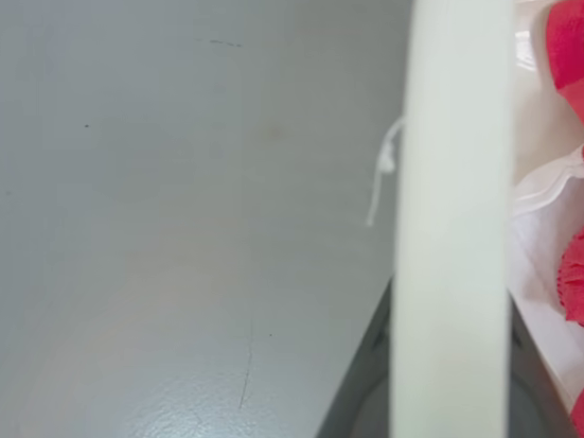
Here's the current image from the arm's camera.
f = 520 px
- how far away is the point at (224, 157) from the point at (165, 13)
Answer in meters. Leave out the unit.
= 0.054
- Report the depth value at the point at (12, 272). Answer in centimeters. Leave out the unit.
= 21.9
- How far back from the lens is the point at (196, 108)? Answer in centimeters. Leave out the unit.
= 21.0
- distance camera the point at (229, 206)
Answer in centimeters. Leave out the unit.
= 21.5
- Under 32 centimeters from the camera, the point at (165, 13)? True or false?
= true
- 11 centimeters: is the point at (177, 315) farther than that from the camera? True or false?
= true
